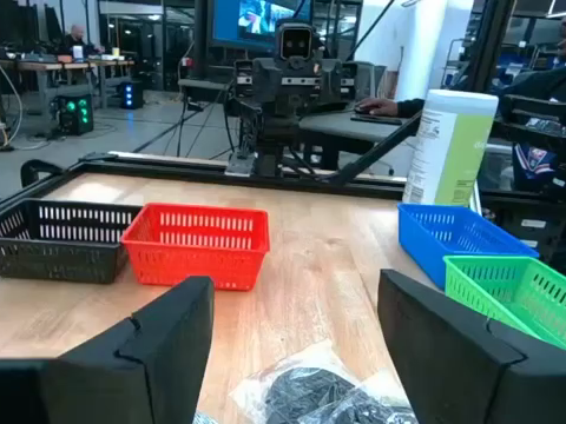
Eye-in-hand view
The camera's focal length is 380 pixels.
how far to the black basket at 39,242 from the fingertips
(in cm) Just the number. 35.8
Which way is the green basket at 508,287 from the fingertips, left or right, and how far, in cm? right: 26.8
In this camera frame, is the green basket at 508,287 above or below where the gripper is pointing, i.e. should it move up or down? down
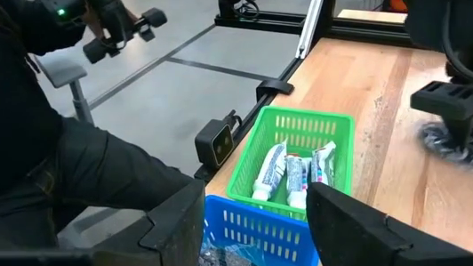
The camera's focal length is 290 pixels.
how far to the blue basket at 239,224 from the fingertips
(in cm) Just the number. 17.5
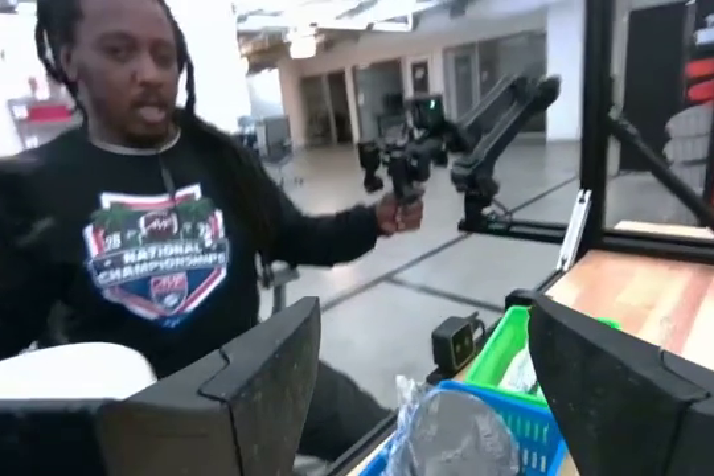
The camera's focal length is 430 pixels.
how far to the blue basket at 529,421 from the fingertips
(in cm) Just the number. 27.5
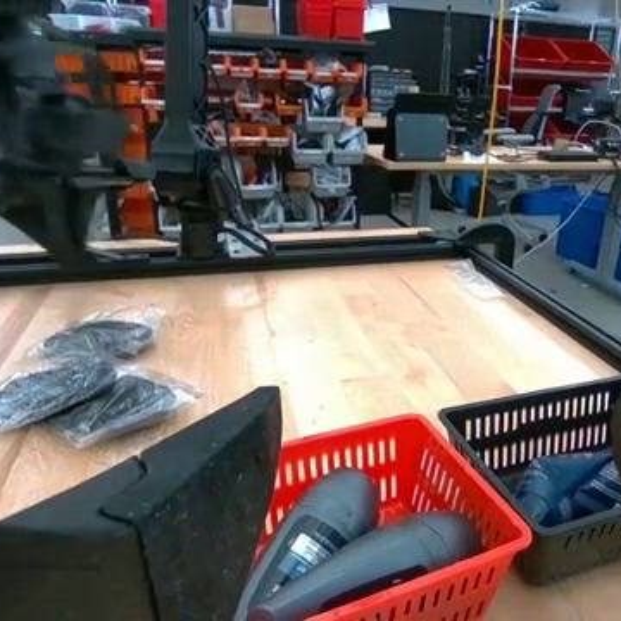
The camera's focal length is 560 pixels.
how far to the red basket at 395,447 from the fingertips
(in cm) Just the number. 22.3
